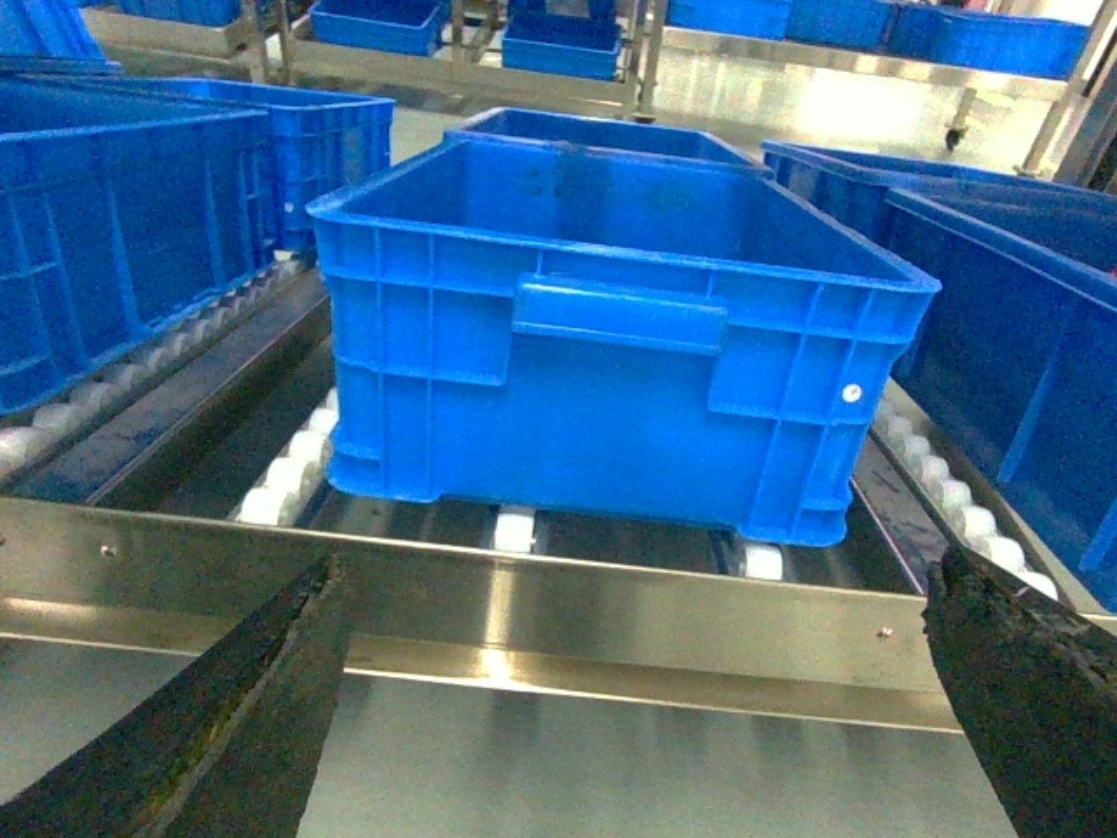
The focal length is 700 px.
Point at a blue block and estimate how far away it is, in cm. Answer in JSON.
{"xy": [583, 330], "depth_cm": 33.0}
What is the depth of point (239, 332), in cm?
61.2
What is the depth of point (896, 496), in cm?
46.0
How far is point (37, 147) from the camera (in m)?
0.444
